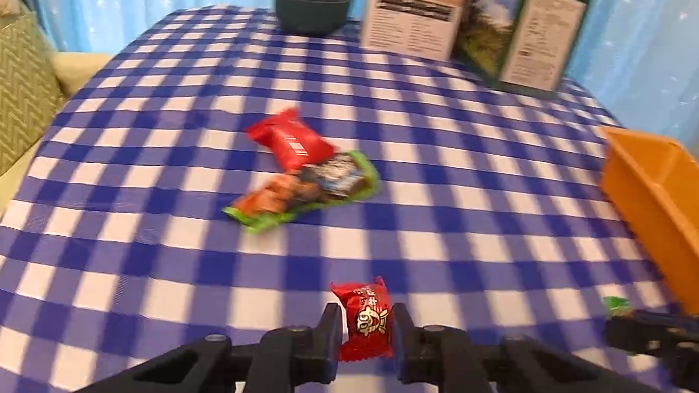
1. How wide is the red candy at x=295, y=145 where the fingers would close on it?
about 3.6 cm
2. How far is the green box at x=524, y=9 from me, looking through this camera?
about 40.3 cm
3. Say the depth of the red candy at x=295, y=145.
about 29.0 cm
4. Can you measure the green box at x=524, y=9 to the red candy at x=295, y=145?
about 35.7 cm
